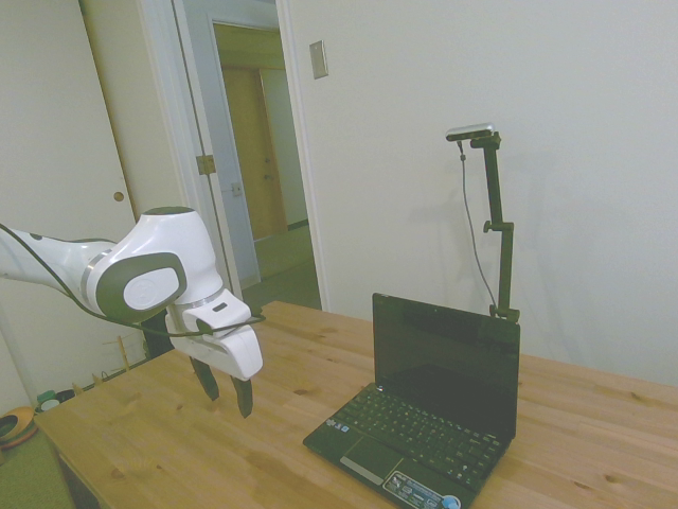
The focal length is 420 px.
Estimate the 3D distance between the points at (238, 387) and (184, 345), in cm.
12.2
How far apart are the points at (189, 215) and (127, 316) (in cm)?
15.3
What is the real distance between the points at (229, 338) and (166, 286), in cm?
11.3
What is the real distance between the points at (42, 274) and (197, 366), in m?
0.274
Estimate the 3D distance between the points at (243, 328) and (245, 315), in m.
0.019
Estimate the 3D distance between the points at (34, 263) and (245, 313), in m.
0.272
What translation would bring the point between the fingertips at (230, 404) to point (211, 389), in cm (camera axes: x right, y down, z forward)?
-3.7, -2.0, 1.5
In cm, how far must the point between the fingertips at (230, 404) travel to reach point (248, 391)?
6.9
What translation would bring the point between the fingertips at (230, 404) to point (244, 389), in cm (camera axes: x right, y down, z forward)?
3.6, -4.2, -5.4
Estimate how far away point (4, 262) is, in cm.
50.4
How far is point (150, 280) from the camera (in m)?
0.525
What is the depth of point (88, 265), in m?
0.537
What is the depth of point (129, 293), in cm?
50.9
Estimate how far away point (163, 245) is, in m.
0.552
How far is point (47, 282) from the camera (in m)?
0.552
